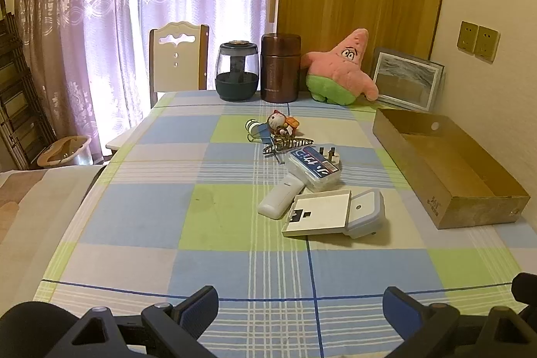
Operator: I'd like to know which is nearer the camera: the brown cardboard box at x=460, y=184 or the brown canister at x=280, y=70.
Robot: brown cardboard box
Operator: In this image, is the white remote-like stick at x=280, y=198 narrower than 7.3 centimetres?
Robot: yes
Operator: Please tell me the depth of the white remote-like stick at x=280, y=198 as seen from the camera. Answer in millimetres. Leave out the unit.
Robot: 433
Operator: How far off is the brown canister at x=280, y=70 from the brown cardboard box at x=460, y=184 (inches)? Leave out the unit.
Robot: 20.9
